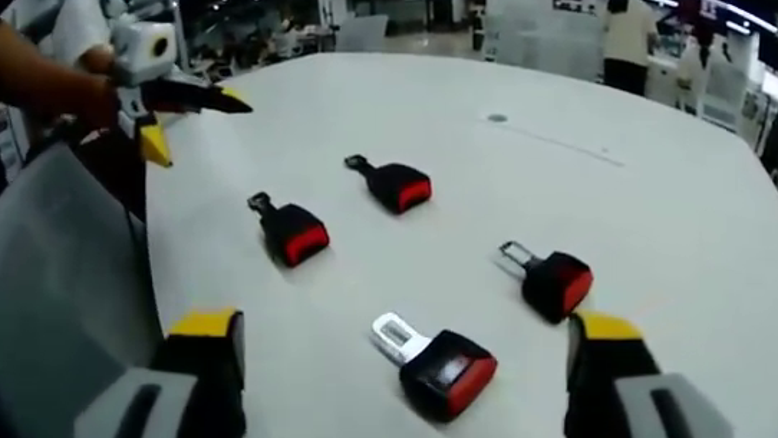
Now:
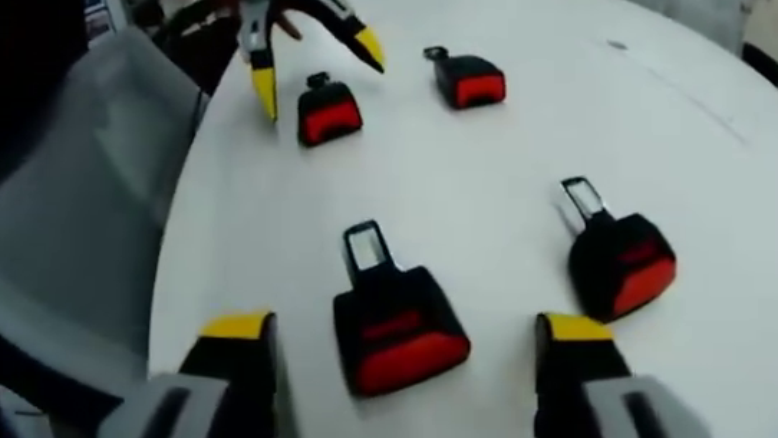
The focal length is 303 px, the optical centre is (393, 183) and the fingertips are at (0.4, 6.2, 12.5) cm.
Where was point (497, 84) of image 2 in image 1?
[425, 186]
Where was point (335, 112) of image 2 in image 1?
[308, 236]
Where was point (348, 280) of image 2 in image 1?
[386, 361]
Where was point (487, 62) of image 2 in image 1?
[410, 168]
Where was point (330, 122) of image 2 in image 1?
[305, 245]
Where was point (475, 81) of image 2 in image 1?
[410, 189]
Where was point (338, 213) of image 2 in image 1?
[344, 319]
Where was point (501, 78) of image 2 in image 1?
[427, 181]
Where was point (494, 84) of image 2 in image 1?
[423, 187]
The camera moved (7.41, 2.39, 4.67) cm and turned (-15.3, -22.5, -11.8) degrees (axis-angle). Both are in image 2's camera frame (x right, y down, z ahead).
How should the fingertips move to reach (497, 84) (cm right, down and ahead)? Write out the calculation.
Match in image 1: (425, 186)
Lens distortion: too large to triangulate
Estimated depth ≈ 23.2 cm
Right of the camera ≈ 8.6 cm
Down from the camera ≈ -8.2 cm
Offset = (right, down, depth) − fingertips = (8.6, -8.2, 23.2) − (0.4, 6.2, 12.5) = (8.2, -14.4, 10.7) cm
Would closing now pinch that exact spot? no
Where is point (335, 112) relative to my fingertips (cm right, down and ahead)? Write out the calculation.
Match in image 1: (308, 236)
Lens distortion: small
Without the rotation = (308, 236) rotated by (15.3, 22.5, 11.8) degrees = (429, 148)
Disparity in x = 429 − 335 = 94 px
Pixels from centre = 429 − 393 = 36 px
Depth = (focal length × move right − pixels from centre × move ahead) ÷ disparity = (303 × 7.41 − 36 × 4.67) ÷ 94 = (2245.23 − 168.12) ÷ 94 = 2077.11 ÷ 94 = 22.1 cm
Right of the camera ≈ -4.4 cm
Down from the camera ≈ -5.3 cm
Offset = (right, down, depth) − fingertips = (-4.4, -5.3, 22.1) − (0.4, 6.2, 12.5) = (-4.8, -11.5, 9.6) cm
Would closing now pinch that exact spot? no
